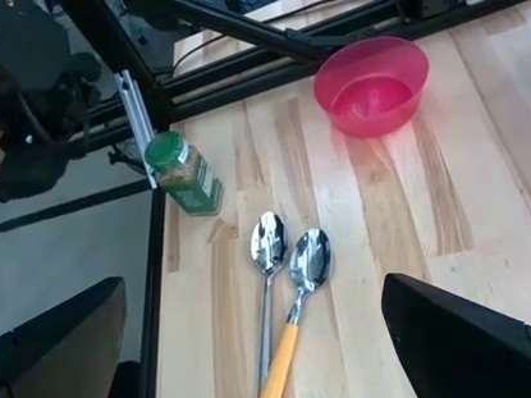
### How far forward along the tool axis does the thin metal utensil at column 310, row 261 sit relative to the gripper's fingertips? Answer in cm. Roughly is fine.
about 26cm

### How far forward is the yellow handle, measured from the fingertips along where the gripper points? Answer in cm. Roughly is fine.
about 21cm

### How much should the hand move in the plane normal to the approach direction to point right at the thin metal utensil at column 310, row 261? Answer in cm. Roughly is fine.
7cm to the right; 12cm down

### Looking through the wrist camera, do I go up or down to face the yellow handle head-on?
down

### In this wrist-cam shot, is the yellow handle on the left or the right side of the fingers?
right

